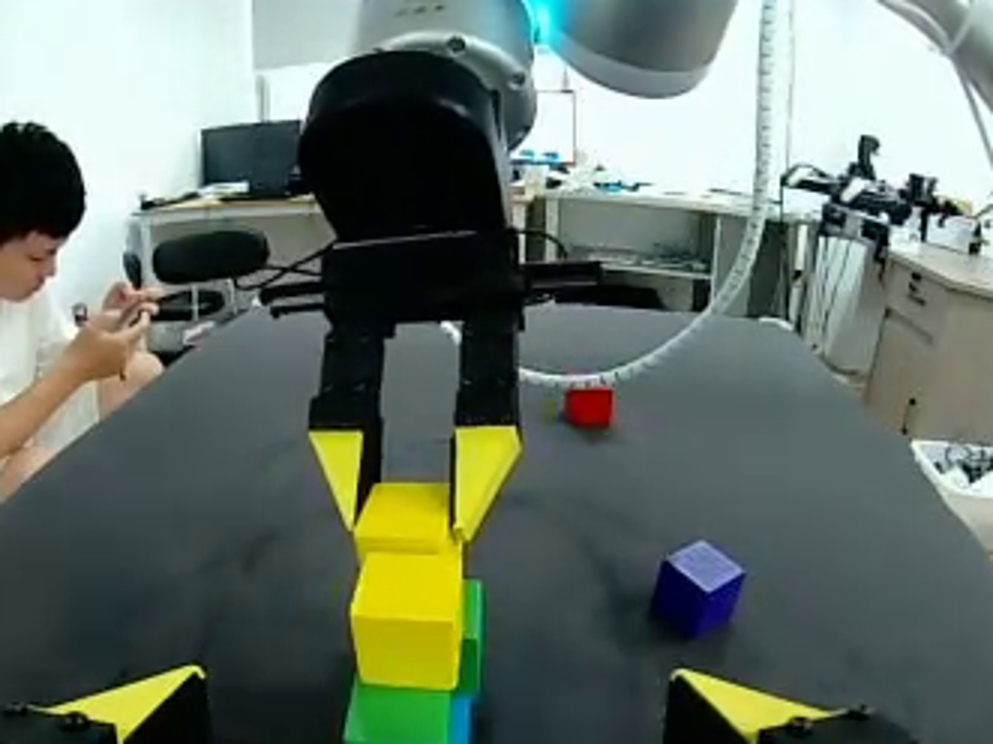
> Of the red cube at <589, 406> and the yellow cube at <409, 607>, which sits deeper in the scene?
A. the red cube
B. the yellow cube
A
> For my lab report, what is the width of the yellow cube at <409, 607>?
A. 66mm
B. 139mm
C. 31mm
C
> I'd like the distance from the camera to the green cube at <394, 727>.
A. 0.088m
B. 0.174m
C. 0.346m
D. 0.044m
B
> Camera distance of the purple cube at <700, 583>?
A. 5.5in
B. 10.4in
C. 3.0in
B
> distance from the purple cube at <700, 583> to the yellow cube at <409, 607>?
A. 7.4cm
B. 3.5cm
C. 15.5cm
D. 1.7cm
C
